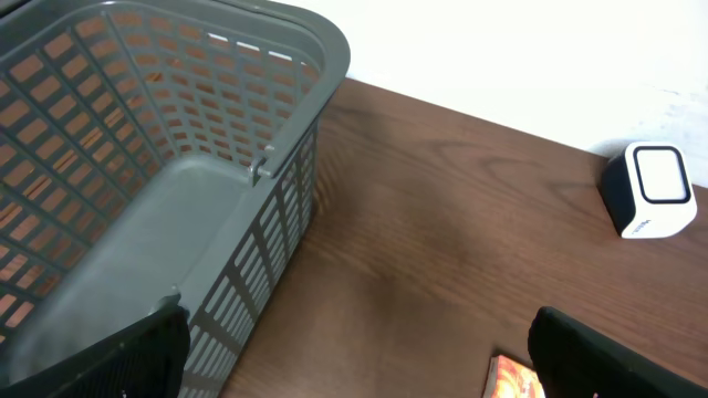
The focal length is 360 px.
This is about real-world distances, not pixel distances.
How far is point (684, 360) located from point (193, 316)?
56.7 centimetres

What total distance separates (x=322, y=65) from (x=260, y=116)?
13.9 centimetres

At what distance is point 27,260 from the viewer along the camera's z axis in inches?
14.54

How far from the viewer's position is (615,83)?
0.515 meters

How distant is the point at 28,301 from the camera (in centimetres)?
38.7

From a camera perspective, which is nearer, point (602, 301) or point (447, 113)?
point (602, 301)

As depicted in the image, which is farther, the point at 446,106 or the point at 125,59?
the point at 446,106

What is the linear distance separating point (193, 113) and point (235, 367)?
318mm

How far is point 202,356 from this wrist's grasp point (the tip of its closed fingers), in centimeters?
21.8

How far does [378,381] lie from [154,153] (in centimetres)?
41.3

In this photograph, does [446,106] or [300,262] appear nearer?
[300,262]

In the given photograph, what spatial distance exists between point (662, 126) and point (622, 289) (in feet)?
0.848

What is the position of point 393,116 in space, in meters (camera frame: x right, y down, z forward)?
(0.064, -0.149, 0.642)

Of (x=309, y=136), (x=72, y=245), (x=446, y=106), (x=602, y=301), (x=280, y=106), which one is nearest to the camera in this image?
(x=309, y=136)

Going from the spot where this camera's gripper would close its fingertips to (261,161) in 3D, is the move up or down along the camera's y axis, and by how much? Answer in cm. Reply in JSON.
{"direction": "up", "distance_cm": 5.8}

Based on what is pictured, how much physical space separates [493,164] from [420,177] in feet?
0.422

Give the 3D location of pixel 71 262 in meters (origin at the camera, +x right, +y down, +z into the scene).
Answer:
(-0.341, 0.074, 0.423)

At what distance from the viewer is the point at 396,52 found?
0.615m

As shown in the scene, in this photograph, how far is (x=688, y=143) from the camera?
54.2 centimetres

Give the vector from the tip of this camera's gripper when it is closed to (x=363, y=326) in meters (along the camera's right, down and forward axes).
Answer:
(0.009, 0.124, 0.351)

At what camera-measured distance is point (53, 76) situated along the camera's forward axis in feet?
1.112

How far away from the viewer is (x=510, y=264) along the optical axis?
49.8 cm

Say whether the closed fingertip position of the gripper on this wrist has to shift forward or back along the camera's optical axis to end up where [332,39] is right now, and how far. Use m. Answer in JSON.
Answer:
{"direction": "forward", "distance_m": 0.200}

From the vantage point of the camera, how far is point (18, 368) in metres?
0.383

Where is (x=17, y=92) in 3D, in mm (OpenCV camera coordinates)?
(-303, -96, 317)

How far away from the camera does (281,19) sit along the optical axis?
0.310 metres

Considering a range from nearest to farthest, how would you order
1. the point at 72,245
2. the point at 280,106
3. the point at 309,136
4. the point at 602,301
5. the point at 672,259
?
the point at 309,136, the point at 280,106, the point at 72,245, the point at 602,301, the point at 672,259
